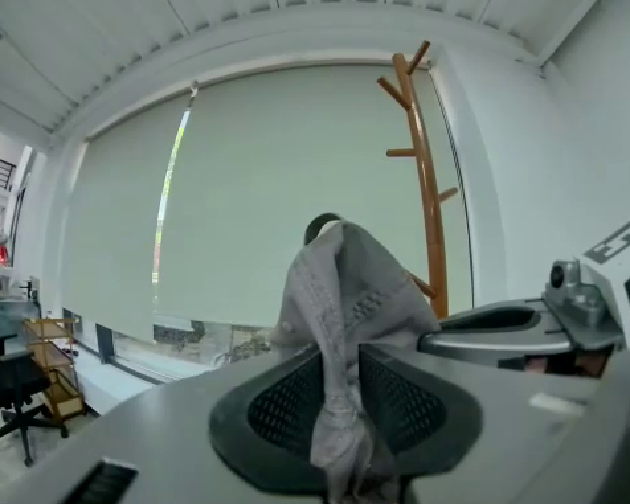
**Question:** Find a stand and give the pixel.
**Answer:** (x=421, y=172)

